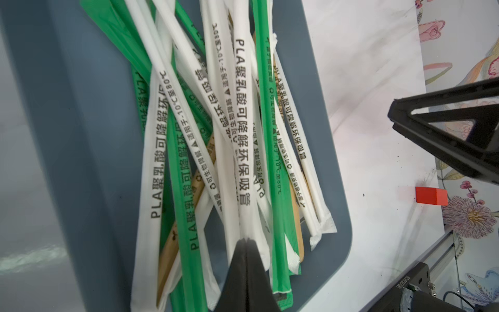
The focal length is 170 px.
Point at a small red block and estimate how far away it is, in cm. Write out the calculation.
Location: (430, 195)
Opposite edges: (415, 194), (447, 197)
Size in pixels = √((447 - 415)² + (197 - 194)²) = 32 px
True size ≈ 6.0 cm
Depth = focal length · true size / size in pixels = 170 · 6.0 / 32 = 31.9 cm
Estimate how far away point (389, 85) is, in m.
0.328
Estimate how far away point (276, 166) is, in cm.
12.5
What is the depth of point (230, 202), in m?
0.114
